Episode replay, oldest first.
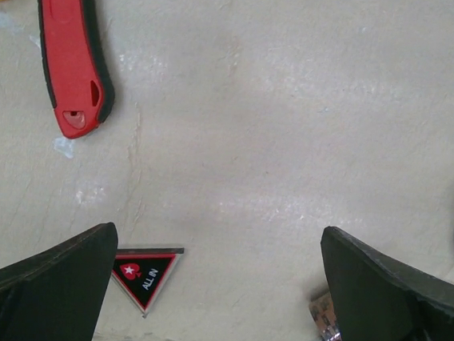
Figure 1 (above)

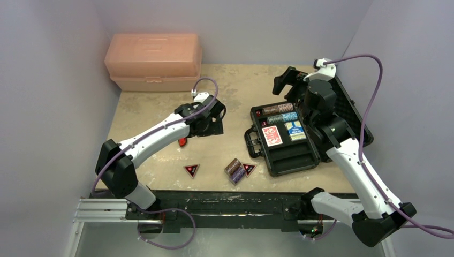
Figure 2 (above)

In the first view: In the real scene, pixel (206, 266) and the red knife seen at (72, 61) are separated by 18 cm, point to point.
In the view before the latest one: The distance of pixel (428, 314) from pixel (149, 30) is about 23 cm.
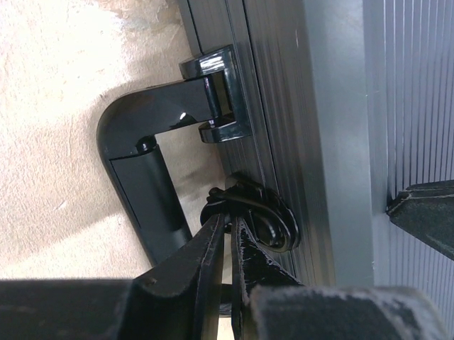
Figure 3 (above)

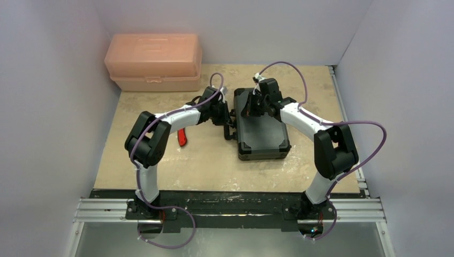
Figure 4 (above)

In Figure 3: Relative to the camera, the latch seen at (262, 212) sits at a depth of 14 cm.
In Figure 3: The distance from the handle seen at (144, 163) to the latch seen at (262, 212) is 6 cm.
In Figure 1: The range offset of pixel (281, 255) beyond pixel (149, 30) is 5 cm.
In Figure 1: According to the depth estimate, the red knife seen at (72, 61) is 22 cm from the camera.
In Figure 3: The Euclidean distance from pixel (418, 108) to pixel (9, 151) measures 16 cm.
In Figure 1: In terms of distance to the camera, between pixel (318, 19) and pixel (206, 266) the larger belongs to pixel (206, 266).
